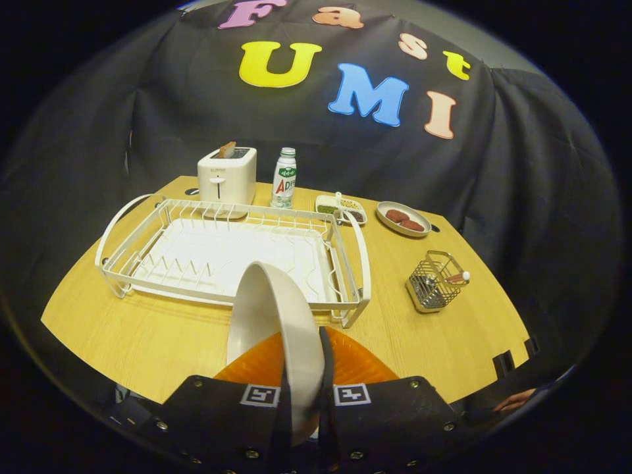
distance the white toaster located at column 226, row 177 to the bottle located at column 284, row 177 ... 5.5 inches
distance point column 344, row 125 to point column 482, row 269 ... 31.3 inches
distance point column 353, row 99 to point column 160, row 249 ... 35.4 inches
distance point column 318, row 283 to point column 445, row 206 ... 38.3 inches
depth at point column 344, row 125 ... 30.4 inches
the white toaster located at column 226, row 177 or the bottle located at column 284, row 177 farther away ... The bottle
